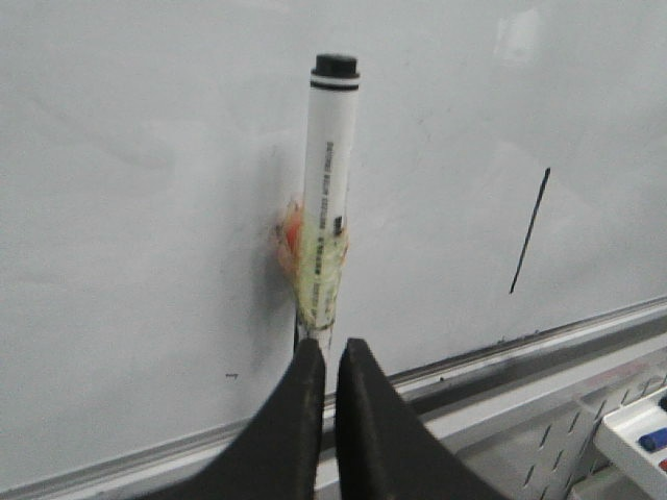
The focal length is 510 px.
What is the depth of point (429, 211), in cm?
22.9
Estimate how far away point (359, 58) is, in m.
0.178
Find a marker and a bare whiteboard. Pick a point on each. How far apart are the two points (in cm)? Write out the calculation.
Marker: pixel (335, 77), depth ≈ 15.4 cm
Bare whiteboard: pixel (153, 115), depth ≈ 15.0 cm
Gap across the image ≈ 5.4 cm
Depth gap = 15.4 - 15.0 = 0.4 cm
Straight-line distance = sqrt(gap across the image^2 + depth gap^2) = sqrt(5.4^2 + 0.4^2) = 5.4 cm
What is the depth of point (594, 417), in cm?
46.7
